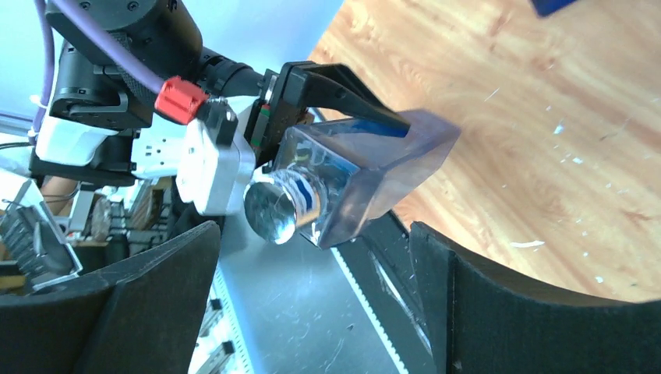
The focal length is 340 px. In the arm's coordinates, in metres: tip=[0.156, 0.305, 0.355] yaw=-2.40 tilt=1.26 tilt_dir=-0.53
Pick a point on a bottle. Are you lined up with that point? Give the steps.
Bottle: at (348, 169)
Where the gripper would land if it went straight down: (518, 260)
Offset right in the picture ≈ 0.002 m
Offset up in the picture ≈ 0.032 m
Picture right, in the arm's axes = (cos(yaw), sin(yaw)) = (cos(-2.40), sin(-2.40)) = (-0.737, -0.675)
Picture up, in the arm's axes = (-sin(yaw), cos(yaw)) = (0.675, -0.737)
Move = offset right · picture right + offset up · picture up = 0.002 · (-0.737, -0.675) + 0.032 · (0.675, -0.737) = (0.020, -0.025) m
Target = tip + move = (0.156, 0.305) + (0.020, -0.025) = (0.176, 0.280) m
Length of the move = √(0.020² + (-0.025)²) = 0.032 m
Lined up (within 0.02 m)? 0.032 ≥ 0.02, so no
